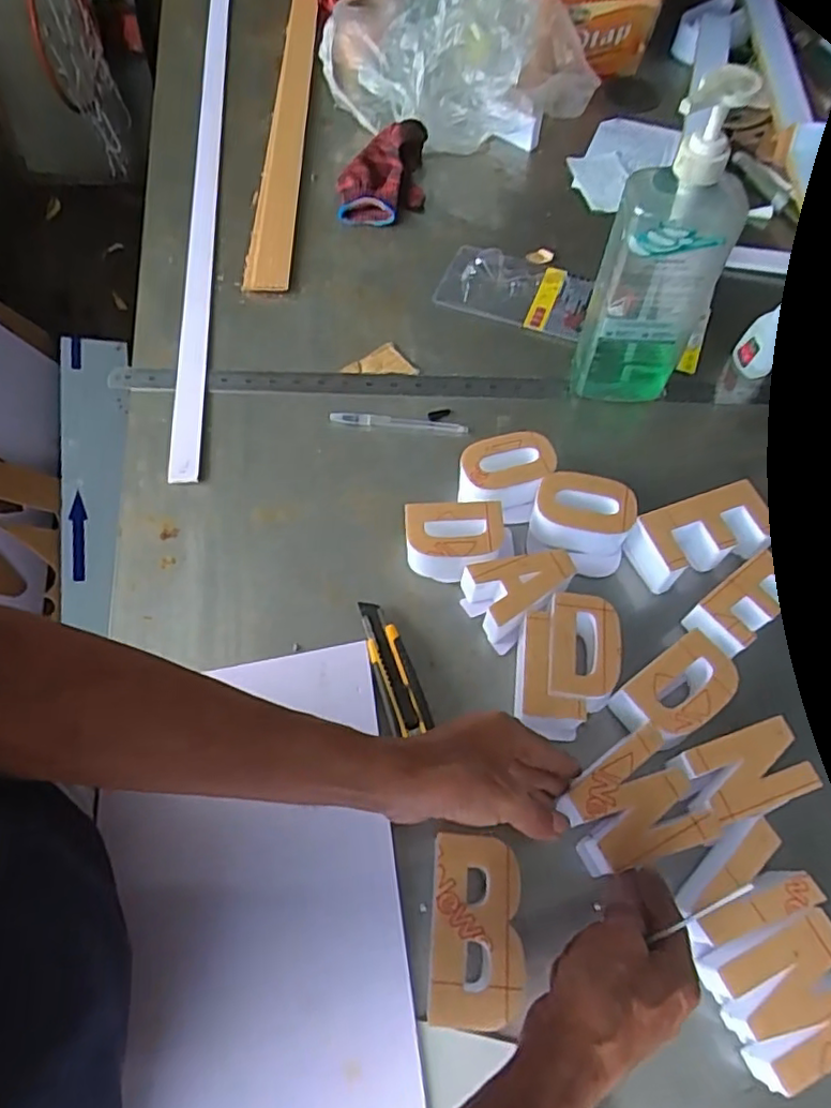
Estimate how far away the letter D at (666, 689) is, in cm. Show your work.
Opposite edges: (629, 732), (723, 653)
True size across the line of sight ≈ 9.6 cm
Apparent size = √((723 − 629)² + (732 − 653)²) = 123 px
Focal length ≈ 650 px
Distance from the camera = focal length × true size / apparent size = 650 × 9.6 / 123 = 50.7 cm
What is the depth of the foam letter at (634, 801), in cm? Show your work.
Opposite edges: (576, 850), (687, 773)
True size across the line of sight ≈ 9.8 cm
Apparent size = √((687 − 576)² + (850 − 773)²) = 135 px
Distance from the camera = focal length × true size / apparent size = 650 × 9.8 / 135 = 47.2 cm
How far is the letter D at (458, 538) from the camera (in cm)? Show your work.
Opposite edges: (405, 542), (511, 542)
True size across the line of sight ≈ 9.3 cm
Apparent size = 511 − 405 = 106 px
Distance from the camera = focal length × true size / apparent size = 650 × 9.3 / 106 = 57.0 cm
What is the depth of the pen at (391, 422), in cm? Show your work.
Opposite edges: (328, 418), (468, 429)
True size across the line of sight ≈ 14.1 cm
Apparent size = √((468 − 328)² + (429 − 418)²) = 140 px
Distance from the camera = focal length × true size / apparent size = 650 × 14.1 / 140 = 65.5 cm
